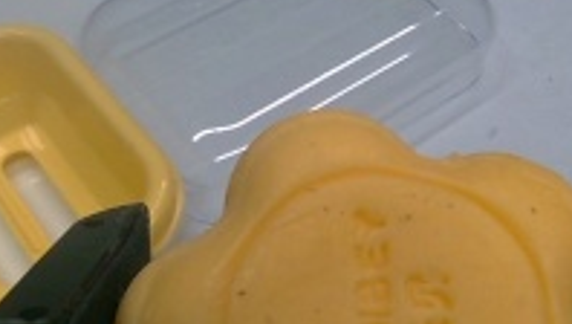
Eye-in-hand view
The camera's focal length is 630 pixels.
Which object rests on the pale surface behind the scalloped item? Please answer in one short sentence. A clear plastic lid or tray rests on the pale surface behind the scalloped item.
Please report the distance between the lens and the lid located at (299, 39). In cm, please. 33.4 cm.
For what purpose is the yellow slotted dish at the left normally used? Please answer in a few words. Holding and draining bar soap
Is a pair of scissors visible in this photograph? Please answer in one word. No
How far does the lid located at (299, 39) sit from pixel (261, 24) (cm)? 2.2 cm.
